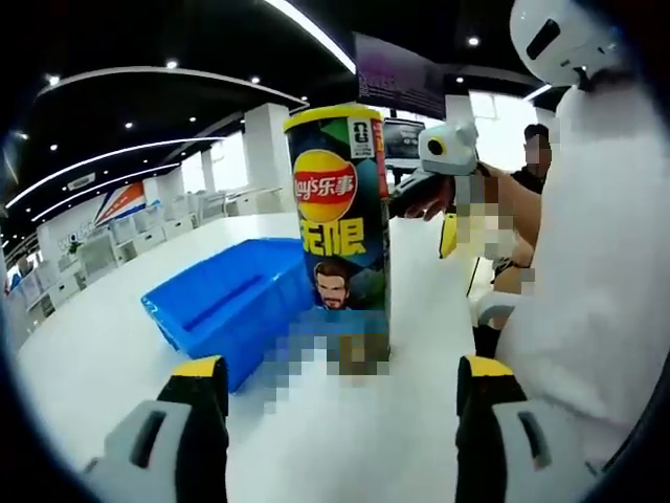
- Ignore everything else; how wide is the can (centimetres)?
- about 5.7 cm
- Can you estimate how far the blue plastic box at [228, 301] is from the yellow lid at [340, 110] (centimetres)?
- about 31.6 cm
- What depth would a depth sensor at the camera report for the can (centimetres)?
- about 11.1 cm
